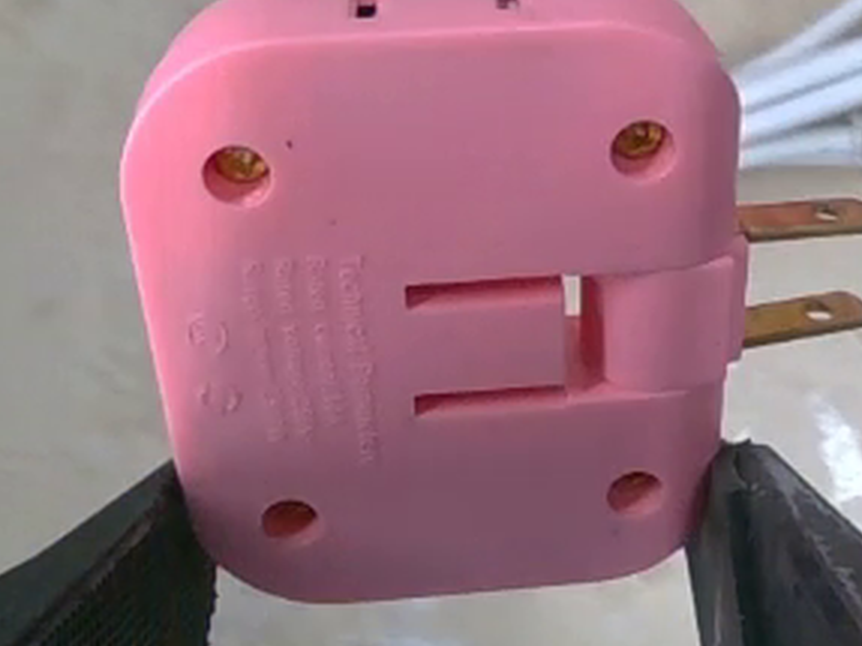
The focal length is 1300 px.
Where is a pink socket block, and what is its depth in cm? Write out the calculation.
Position in the image: (446, 437)
Edges: (143, 303), (745, 266)
Apparent size = √((745 - 143)² + (303 - 266)²) = 603 px
Physical size ≈ 5.6 cm
Depth = focal length · physical size / apparent size = 1300 · 5.6 / 603 = 12.1 cm
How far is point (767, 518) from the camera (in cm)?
12.6
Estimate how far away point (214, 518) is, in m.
0.128
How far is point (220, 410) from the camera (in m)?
0.121
